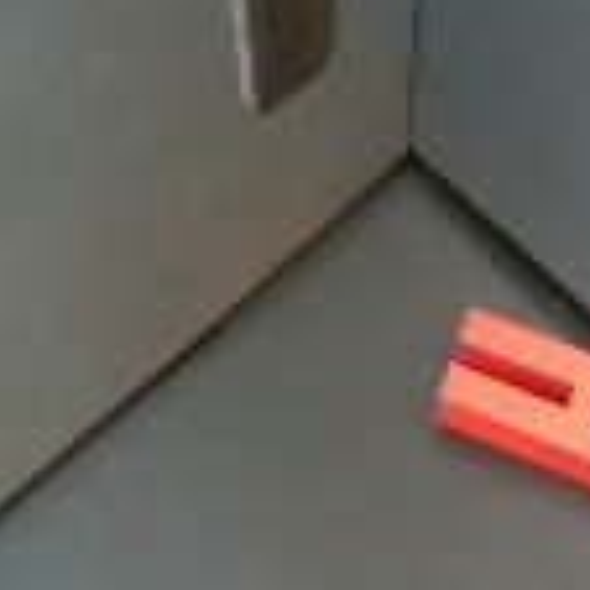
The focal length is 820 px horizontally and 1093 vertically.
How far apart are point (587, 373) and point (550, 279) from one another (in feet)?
0.182

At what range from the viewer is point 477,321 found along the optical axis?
34.3 cm

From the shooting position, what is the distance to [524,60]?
0.376 metres

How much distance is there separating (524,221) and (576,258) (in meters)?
0.028

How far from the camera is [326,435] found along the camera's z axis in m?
0.339

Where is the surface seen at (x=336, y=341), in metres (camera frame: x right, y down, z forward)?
(0.019, 0.016, 0.365)

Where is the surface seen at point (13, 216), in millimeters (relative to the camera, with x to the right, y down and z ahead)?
(-107, -22, 332)

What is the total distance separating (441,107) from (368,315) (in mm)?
90

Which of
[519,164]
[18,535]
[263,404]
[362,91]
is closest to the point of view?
[18,535]

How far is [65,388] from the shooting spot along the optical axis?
33.9cm

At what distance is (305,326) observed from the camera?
14.57 inches

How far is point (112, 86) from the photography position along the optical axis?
349 millimetres

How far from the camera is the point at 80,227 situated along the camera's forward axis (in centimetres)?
34.3

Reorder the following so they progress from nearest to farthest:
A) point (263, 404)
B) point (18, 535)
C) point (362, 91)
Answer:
point (18, 535), point (263, 404), point (362, 91)

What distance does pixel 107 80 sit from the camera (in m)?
0.348

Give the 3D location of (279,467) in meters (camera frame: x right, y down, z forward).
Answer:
(-0.006, 0.053, 0.333)

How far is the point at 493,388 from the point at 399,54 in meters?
0.146

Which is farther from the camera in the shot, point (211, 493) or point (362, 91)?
point (362, 91)

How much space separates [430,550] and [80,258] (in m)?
0.165

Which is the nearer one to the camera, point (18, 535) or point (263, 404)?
point (18, 535)

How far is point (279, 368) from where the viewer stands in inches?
14.17

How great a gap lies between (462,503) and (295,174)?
139mm
